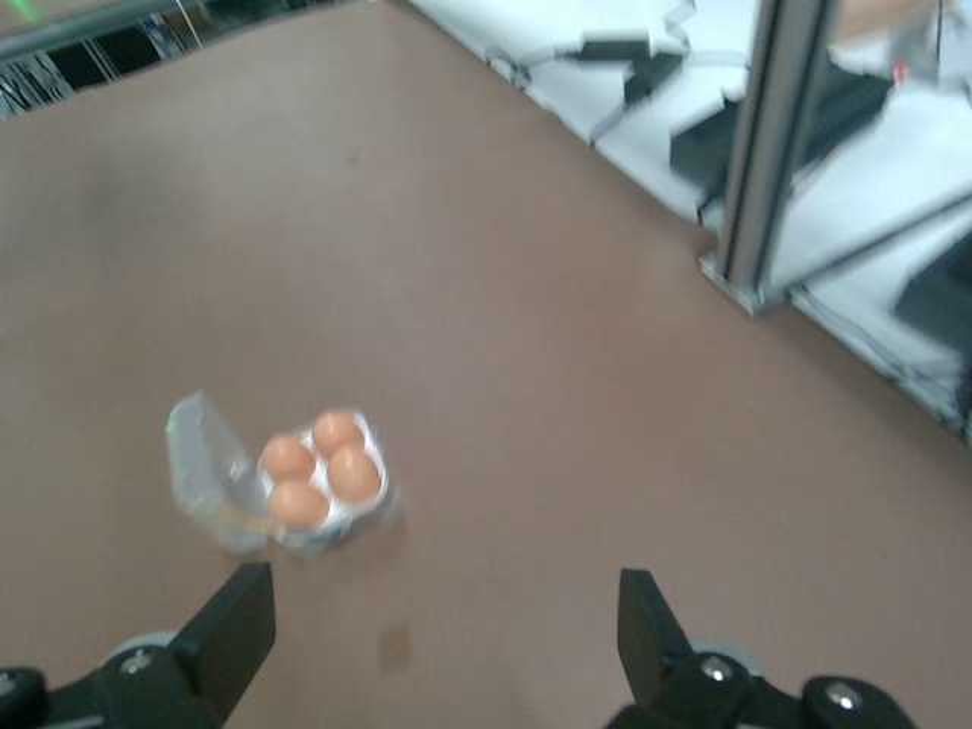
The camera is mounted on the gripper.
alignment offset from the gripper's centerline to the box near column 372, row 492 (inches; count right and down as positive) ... (-3.1, 2.9)
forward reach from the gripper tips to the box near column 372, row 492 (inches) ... 11.6
